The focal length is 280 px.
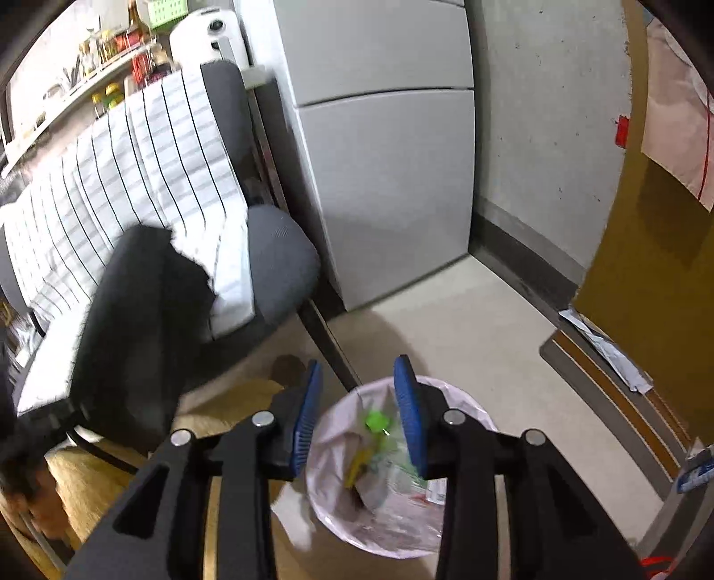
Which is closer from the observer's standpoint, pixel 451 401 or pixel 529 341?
pixel 451 401

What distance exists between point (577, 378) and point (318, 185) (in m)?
0.834

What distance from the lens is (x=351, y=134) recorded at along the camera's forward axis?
1.634 ft

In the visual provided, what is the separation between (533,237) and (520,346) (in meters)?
0.345

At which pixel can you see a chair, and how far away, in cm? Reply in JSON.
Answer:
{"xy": [277, 263], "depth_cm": 30.2}

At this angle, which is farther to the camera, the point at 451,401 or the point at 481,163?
the point at 481,163

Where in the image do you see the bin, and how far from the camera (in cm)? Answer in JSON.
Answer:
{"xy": [330, 500], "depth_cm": 29.2}

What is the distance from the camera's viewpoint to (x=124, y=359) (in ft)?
0.504

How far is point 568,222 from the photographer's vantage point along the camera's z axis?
0.575 m

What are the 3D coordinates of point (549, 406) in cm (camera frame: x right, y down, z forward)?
(49.1, 26.8, 53.7)

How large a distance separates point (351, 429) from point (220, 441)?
13.35 inches

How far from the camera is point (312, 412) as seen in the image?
0.303 feet

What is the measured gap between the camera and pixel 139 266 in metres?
0.165

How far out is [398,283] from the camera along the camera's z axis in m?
0.865

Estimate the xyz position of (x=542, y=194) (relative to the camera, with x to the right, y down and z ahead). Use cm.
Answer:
(53.6, -30.7, 61.5)

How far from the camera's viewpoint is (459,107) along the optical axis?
1.806ft

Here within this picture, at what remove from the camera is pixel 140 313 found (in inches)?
6.47

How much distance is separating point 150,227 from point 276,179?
519 mm
